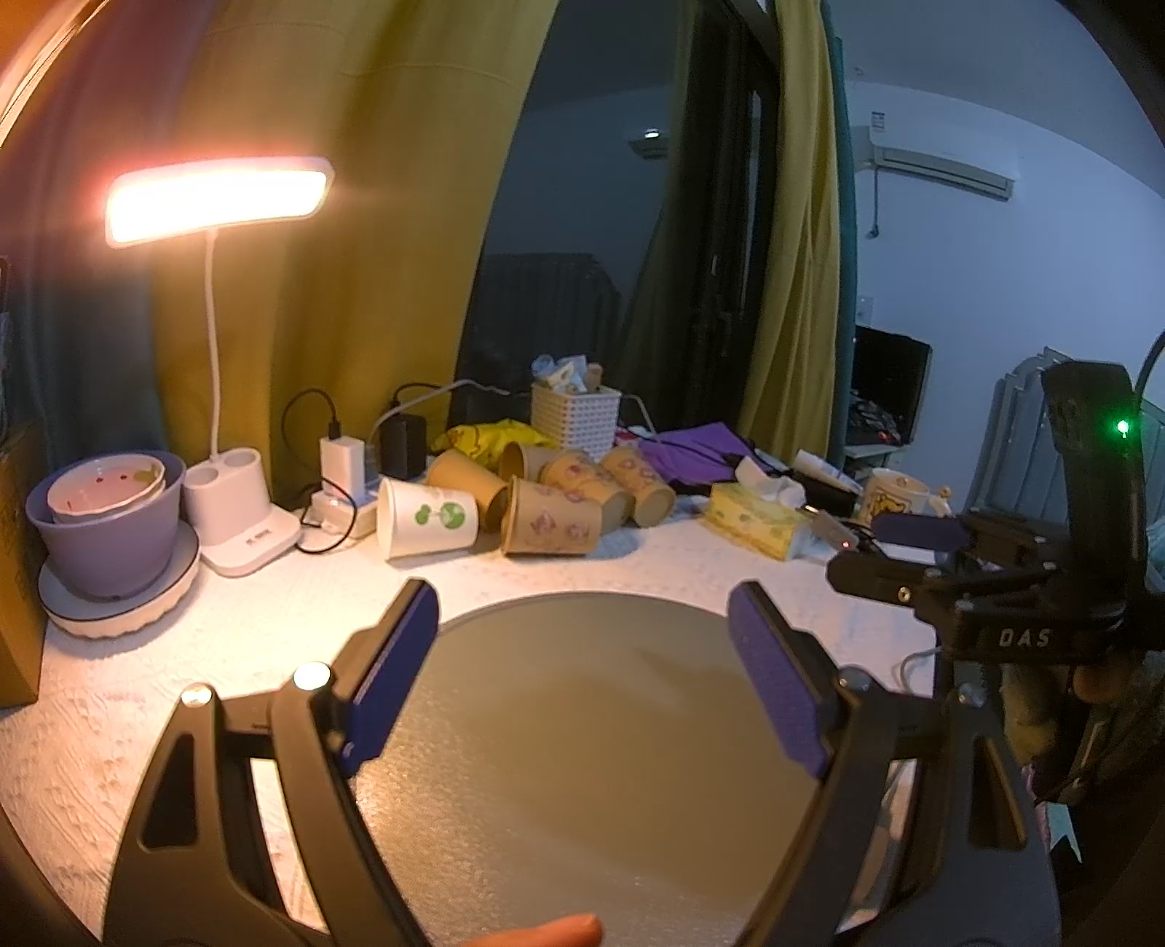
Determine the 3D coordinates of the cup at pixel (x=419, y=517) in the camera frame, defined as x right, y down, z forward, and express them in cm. -13.7, 3.6, 36.4
